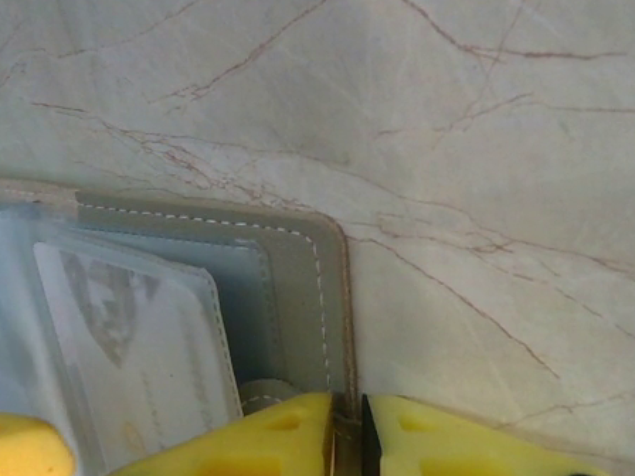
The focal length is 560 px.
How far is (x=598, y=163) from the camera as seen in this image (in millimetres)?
63

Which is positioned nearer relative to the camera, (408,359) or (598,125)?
(598,125)

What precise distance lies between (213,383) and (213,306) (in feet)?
0.05

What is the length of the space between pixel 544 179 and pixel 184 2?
61 mm

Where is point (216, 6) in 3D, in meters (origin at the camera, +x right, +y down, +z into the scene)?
(-0.016, -0.036, 0.084)

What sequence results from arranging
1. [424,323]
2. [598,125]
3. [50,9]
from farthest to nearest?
1. [50,9]
2. [424,323]
3. [598,125]

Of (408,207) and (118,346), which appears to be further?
(118,346)

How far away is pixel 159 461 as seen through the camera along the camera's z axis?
7.1 cm

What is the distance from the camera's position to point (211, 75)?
0.09m

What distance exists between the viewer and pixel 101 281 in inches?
4.13

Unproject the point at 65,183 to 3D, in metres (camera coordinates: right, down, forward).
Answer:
(-0.054, -0.012, 0.121)

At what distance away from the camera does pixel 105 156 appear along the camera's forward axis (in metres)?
0.11

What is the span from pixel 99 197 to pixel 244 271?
0.130 feet

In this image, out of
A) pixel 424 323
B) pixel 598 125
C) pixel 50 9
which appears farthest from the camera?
pixel 50 9

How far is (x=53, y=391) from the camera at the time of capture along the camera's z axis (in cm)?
13.4

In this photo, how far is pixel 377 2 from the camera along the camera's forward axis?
70 mm

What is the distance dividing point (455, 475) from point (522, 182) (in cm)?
3.8

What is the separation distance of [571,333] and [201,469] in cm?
5.0

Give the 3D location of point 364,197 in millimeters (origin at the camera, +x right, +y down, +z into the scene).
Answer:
(7, -6, 82)

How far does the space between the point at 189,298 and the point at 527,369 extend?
0.170 feet

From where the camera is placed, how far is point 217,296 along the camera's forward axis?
97 millimetres

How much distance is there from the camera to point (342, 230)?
8.6 centimetres

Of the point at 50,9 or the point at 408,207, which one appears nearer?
the point at 408,207
